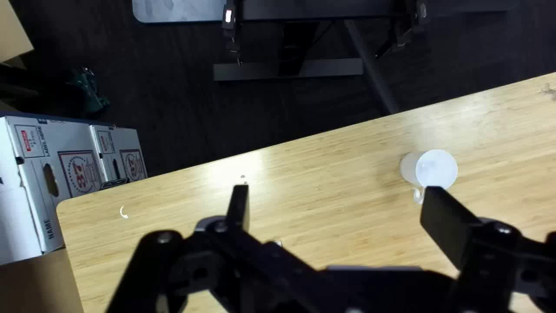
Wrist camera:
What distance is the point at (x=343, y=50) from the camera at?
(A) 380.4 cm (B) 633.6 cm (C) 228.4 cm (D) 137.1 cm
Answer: D
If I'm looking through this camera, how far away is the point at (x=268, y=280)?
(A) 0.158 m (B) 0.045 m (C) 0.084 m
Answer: C
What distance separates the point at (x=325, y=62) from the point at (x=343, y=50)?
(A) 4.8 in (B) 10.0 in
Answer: A
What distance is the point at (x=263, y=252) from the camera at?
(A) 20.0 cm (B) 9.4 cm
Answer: B
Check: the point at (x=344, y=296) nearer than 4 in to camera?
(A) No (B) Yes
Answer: B
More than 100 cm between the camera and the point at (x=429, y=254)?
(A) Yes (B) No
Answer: B
